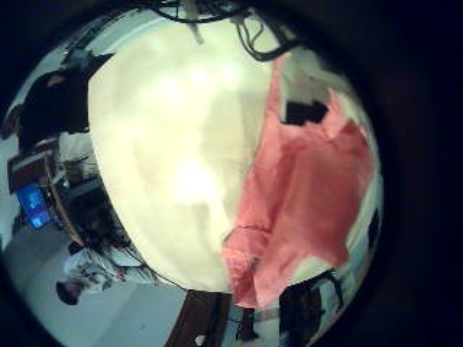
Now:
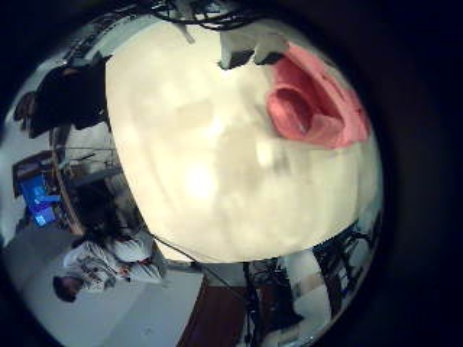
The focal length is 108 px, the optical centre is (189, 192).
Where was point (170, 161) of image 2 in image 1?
[166, 238]
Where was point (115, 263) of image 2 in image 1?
[112, 268]
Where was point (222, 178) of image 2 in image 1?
[207, 258]
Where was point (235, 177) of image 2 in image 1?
[217, 259]
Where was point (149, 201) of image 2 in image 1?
[149, 253]
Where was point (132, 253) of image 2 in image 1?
[127, 259]
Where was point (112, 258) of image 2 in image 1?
[109, 263]
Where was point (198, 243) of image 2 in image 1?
[187, 280]
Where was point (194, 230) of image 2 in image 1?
[184, 274]
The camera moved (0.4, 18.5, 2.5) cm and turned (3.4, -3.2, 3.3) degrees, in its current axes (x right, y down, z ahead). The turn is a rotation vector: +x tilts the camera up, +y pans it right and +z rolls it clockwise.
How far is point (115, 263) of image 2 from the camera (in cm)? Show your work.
In image 1: (112, 268)
Lens distortion: too large to triangulate
Estimated depth ≈ 73.4 cm
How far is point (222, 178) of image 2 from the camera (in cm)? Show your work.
In image 1: (207, 258)
Lens distortion: too large to triangulate
Estimated depth ≈ 18.5 cm
